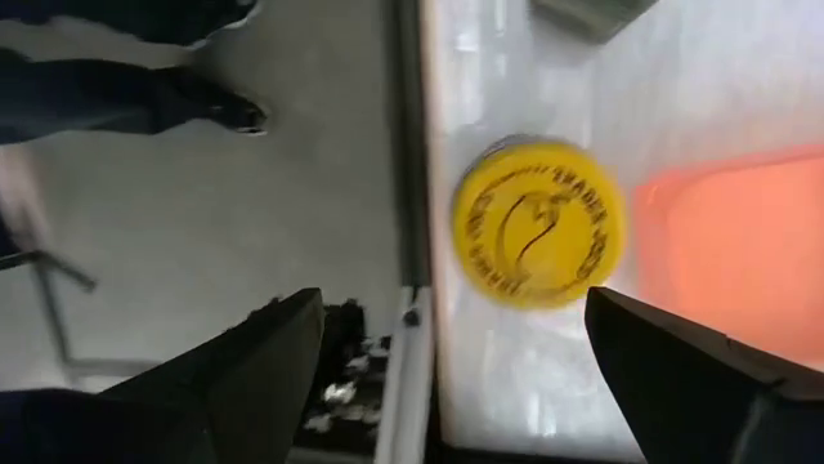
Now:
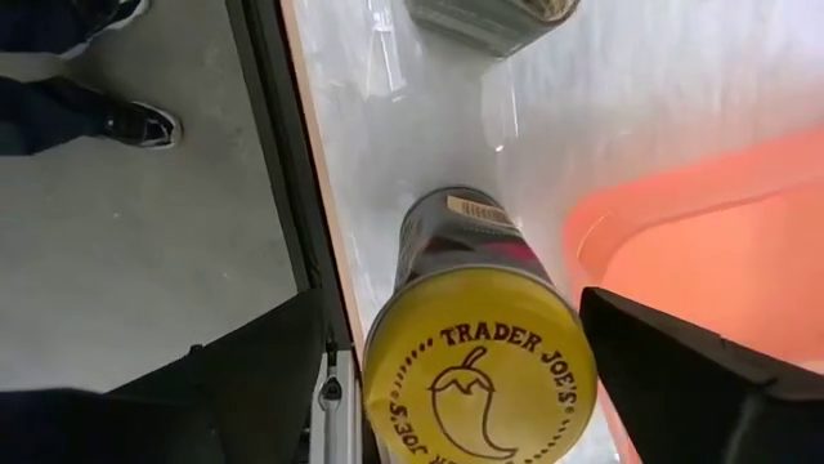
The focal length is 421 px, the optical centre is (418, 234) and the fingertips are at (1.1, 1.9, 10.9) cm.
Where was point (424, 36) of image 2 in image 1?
[534, 24]
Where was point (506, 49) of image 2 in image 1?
[605, 36]
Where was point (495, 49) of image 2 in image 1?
[595, 33]
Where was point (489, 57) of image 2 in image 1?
[587, 44]
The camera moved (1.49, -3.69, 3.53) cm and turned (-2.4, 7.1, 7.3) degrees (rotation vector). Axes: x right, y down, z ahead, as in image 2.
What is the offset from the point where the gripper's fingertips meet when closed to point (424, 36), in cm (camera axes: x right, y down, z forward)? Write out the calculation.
Same point in image 1: (534, 24)
Lens distortion: small
Corrected for the turn = (534, 24) rotated by (2.4, -7.1, -7.3) degrees = (453, -3)
Shift in y = -3 - 36 = -39 px
Pixels from centre = -3 - 234 = -237 px
Depth = (focal length * move down - pixels from centre * move ahead) / shift = (421 * (-3.69) - (-237) * 3.53) / (-39) = (-1553.49 - (-836.61)) / (-39) = -716.88 / (-39) = 18.4 cm
Right of the camera = (x - centre x) * depth / focal length = (424 - 418) * 18.4 / 421 = 0.3 cm
Down from the camera = (y - centre y) * depth / focal length = (36 - 234) * 18.4 / 421 = -8.7 cm
From the fingertips = (right, down, depth) - fingertips = (0.3, -8.7, 18.4) - (1.1, 1.9, 10.9) = (-0.8, -10.6, 7.5) cm
Between the fingers? no
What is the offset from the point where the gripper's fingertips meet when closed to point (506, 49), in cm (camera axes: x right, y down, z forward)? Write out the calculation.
Same point in image 1: (605, 36)
Lens distortion: small
Corrected for the turn = (605, 36) rotated by (2.4, -7.1, -7.3) degrees = (522, 4)
Shift in y = 4 - 49 = -45 px
Pixels from centre = 4 - 234 = -230 px
Depth = (focal length * move down - pixels from centre * move ahead) / shift = (421 * (-3.69) - (-230) * 3.53) / (-45) = (-1553.49 - (-811.9)) / (-45) = -741.59 / (-45) = 16.5 cm
Right of the camera = (x - centre x) * depth / focal length = (506 - 418) * 16.5 / 421 = 3.4 cm
Down from the camera = (y - centre y) * depth / focal length = (49 - 234) * 16.5 / 421 = -7.3 cm
From the fingertips = (right, down, depth) - fingertips = (3.4, -7.3, 16.5) - (1.1, 1.9, 10.9) = (2.3, -9.2, 5.6) cm
Between the fingers? no
